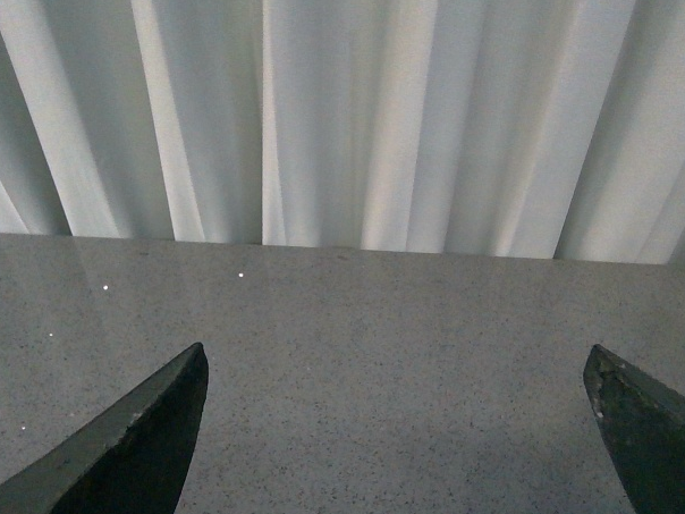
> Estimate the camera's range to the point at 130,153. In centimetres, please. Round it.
65 cm
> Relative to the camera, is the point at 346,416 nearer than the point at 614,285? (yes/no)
Yes
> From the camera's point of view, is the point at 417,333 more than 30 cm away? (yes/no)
Yes
